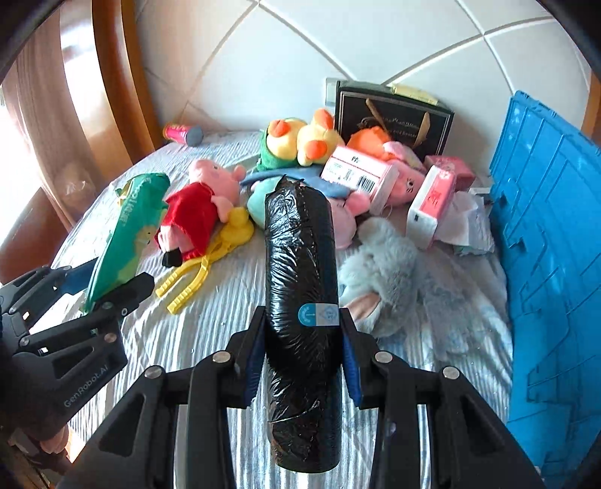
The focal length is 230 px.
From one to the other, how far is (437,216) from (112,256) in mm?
360

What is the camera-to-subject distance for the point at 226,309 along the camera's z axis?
11.90 inches

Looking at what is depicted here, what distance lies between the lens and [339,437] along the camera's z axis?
86mm

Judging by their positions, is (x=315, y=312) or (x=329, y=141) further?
(x=329, y=141)

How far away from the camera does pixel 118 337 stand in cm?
8.8

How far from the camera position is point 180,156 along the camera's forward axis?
58.3 cm

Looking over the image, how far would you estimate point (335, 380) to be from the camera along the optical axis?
0.095m

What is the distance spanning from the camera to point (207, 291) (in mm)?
319

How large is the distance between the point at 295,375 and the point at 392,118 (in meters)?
0.530

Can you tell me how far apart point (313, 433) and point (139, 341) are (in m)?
0.311

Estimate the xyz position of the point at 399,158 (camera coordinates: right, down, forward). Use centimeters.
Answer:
(19.0, -18.5, 39.0)

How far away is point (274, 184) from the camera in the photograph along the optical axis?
334 mm

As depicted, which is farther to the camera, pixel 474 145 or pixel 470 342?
pixel 474 145

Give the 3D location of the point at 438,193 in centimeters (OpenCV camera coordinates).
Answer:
(21.0, -9.3, 29.7)

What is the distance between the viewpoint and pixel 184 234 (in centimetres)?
31.1

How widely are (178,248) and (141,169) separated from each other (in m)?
0.487

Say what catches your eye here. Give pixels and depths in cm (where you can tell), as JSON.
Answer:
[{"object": "black roll", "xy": [301, 301], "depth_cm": 10.5}, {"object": "blue crate", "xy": [545, 263]}, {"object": "bed", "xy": [210, 324], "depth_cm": 29.0}]

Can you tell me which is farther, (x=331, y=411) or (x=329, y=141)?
(x=329, y=141)
